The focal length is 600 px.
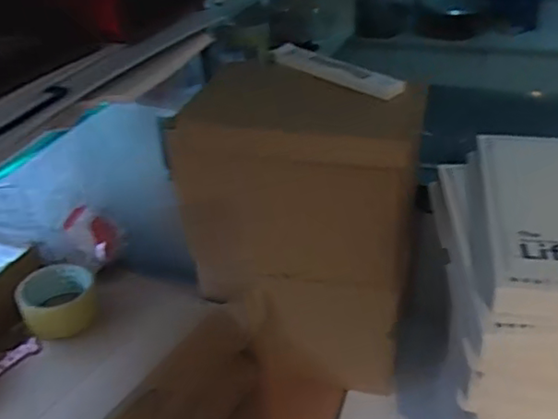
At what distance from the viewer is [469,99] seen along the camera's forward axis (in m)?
1.602

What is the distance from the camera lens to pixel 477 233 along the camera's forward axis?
22.11 inches

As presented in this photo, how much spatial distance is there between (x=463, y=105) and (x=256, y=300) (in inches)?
42.47

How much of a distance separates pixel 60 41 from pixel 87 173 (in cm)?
32.3

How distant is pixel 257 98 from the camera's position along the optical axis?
0.706 m

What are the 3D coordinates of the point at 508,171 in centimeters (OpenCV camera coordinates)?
(24.1, -4.0, 62.2)

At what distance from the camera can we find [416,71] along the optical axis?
7.288ft

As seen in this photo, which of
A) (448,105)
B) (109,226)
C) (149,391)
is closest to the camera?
(149,391)

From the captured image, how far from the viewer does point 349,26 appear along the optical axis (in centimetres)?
186.6

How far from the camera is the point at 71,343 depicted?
2.318ft

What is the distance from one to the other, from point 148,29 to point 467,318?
39.3 cm

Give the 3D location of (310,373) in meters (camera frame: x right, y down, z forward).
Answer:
(0.037, 0.195, 0.715)

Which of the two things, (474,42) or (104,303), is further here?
(474,42)

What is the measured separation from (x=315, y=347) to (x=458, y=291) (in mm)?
229

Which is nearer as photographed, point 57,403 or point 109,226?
point 57,403

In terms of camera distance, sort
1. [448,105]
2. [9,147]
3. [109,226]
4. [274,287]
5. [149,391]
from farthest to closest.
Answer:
[448,105]
[109,226]
[274,287]
[149,391]
[9,147]

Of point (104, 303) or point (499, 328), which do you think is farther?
point (104, 303)

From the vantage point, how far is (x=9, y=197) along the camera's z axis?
701mm

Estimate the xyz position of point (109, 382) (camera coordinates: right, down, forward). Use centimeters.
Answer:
(-18.7, 19.1, 67.3)

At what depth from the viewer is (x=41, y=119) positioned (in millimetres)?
457

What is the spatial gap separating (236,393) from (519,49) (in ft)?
6.015

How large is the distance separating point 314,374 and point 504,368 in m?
0.270

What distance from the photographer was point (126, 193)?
0.833 meters
